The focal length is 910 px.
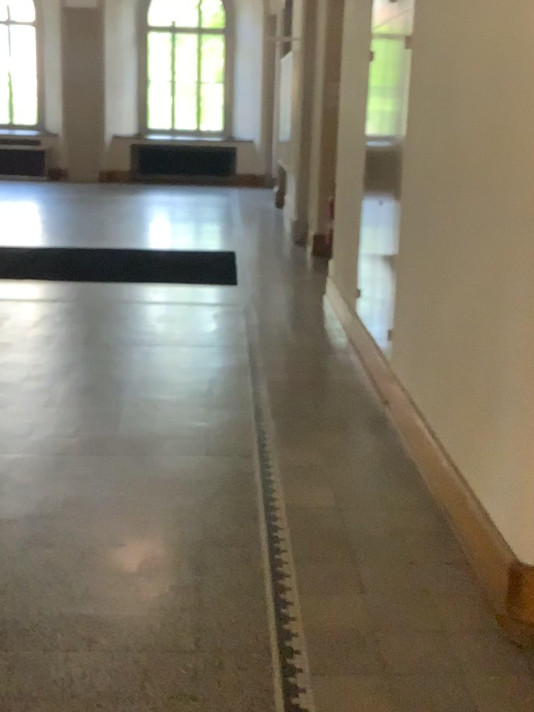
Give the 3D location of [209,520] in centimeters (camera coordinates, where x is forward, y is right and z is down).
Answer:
(331, -21, 58)

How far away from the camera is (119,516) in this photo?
3.32 metres

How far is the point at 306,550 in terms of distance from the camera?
3133 mm

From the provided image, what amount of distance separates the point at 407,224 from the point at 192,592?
2156mm

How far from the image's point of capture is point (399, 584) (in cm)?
293

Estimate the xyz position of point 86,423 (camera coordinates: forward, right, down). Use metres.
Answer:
(4.22, -0.83, 0.31)

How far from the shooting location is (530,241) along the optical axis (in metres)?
2.47

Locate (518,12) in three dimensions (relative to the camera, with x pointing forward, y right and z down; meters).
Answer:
(2.57, 0.73, -0.99)

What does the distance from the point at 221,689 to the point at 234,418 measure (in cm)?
204

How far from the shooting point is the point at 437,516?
3.41 meters

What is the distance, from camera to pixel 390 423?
14.2 ft

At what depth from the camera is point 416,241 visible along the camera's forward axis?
4.10 meters

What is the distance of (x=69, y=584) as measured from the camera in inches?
112

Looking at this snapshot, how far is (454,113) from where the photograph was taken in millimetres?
3378
